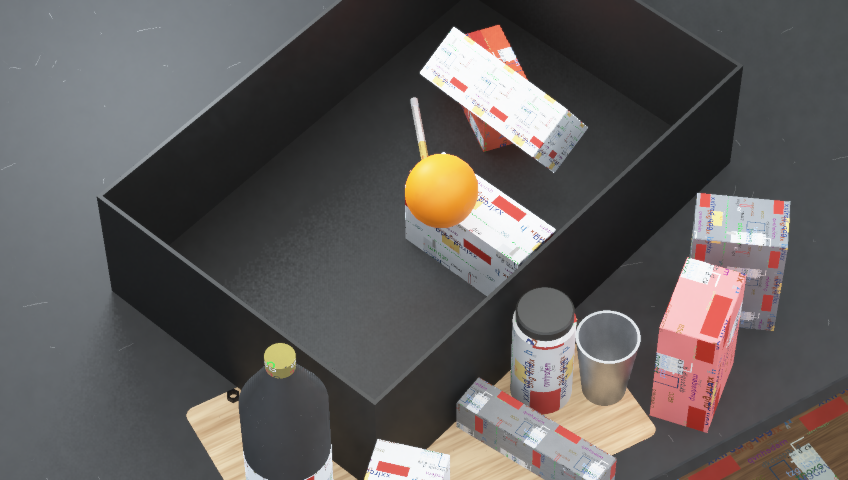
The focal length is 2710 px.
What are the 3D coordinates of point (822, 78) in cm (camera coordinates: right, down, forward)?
(46.9, -19.0, 319.5)

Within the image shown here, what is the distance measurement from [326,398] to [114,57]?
741 millimetres

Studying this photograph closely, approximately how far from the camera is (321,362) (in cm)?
274.5

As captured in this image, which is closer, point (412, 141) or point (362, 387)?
point (362, 387)

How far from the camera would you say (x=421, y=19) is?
321.6cm

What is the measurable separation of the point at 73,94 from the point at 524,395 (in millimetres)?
687

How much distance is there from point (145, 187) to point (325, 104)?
0.30 metres

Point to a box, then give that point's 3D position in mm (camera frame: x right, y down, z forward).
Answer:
(504, 99), at (88, -153, 2964)

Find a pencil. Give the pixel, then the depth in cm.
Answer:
[419, 128], 313.6 cm

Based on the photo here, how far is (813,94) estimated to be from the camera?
3180 mm

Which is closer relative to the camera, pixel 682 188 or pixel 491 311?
pixel 491 311

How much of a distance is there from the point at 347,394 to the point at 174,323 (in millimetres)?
286

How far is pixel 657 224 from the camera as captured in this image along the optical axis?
119.93 inches

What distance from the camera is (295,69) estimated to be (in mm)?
3048

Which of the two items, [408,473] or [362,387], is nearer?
[408,473]

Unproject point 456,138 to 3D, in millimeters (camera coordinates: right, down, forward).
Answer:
(38, -117, 3137)

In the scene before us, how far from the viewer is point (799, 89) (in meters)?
3.19

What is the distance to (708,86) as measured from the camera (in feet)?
9.99

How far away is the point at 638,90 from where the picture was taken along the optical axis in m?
3.15
